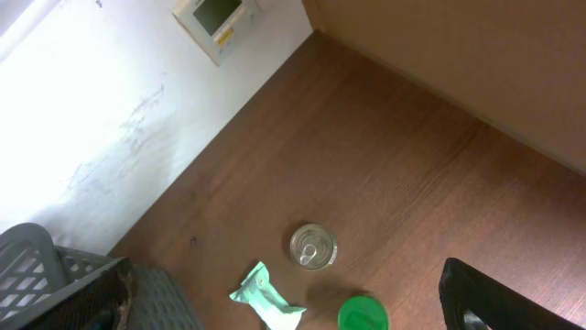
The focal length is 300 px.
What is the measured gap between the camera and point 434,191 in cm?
49.0

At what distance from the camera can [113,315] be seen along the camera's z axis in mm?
83

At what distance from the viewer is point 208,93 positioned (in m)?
0.60

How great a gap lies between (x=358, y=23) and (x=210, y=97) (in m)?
0.32

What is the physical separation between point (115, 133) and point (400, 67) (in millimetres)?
532

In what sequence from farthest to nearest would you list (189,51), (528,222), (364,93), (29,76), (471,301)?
(364,93), (189,51), (528,222), (29,76), (471,301)

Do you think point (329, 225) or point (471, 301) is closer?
point (471, 301)

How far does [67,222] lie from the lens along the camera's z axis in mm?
556

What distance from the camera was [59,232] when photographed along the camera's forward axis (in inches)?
21.96

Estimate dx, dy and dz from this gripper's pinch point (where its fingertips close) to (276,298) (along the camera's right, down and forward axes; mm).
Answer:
(-24, 196, 413)

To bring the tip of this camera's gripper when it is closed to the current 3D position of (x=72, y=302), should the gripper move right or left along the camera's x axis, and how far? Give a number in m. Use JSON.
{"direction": "left", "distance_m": 0.050}

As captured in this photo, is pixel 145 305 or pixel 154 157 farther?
pixel 154 157

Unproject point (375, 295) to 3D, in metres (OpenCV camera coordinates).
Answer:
(0.135, 0.208, 0.467)

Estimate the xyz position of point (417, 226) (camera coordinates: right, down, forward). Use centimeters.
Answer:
(20.6, 10.2, 48.1)

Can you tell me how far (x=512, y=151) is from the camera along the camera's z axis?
1.545 feet

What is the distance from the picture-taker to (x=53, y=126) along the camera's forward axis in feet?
1.45

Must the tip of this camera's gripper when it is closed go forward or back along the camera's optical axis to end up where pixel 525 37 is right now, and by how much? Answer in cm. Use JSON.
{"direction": "forward", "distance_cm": 24.1}

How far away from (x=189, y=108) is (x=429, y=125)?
1.489 feet

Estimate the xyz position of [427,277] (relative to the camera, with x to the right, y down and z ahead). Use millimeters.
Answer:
(210, 174, 452)

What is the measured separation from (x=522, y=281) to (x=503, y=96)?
26.5 cm

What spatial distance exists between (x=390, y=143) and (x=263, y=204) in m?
0.27

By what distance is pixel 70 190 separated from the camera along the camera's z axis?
20.56 inches

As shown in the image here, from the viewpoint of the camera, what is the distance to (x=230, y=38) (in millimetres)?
541

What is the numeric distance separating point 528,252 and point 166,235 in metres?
0.65

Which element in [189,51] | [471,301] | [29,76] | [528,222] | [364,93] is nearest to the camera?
[471,301]

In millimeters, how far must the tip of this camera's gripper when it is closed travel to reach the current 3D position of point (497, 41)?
417

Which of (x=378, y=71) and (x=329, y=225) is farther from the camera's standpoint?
(x=378, y=71)
